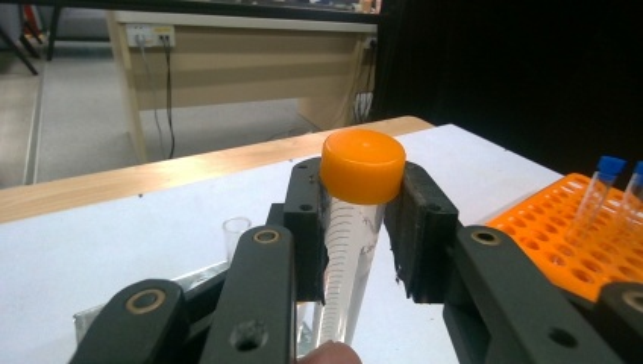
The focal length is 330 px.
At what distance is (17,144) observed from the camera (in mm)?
1720

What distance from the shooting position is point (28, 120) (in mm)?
1963

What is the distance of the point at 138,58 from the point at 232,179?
1.207 meters

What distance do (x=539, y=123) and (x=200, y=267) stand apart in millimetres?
1216

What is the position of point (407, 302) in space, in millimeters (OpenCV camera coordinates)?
(76, 107, 290)

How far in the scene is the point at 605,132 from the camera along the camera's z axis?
3.160ft

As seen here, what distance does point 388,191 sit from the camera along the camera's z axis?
0.091m

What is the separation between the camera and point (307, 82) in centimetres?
181.2

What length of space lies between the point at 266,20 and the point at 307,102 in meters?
0.929

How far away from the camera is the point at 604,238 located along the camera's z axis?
0.323m

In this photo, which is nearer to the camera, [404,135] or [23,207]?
[23,207]

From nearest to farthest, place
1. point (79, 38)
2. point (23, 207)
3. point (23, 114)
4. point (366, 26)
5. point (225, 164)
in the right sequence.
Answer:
1. point (23, 207)
2. point (225, 164)
3. point (366, 26)
4. point (23, 114)
5. point (79, 38)

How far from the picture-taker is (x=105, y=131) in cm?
196.5

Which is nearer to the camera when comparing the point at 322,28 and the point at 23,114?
the point at 322,28

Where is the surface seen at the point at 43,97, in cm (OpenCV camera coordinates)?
(-194.4, -59.0, 228.1)

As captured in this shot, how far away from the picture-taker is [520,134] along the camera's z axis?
1175mm

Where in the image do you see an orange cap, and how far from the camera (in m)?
(361, 164), 0.086 m

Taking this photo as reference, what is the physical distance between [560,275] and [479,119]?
117.1 cm
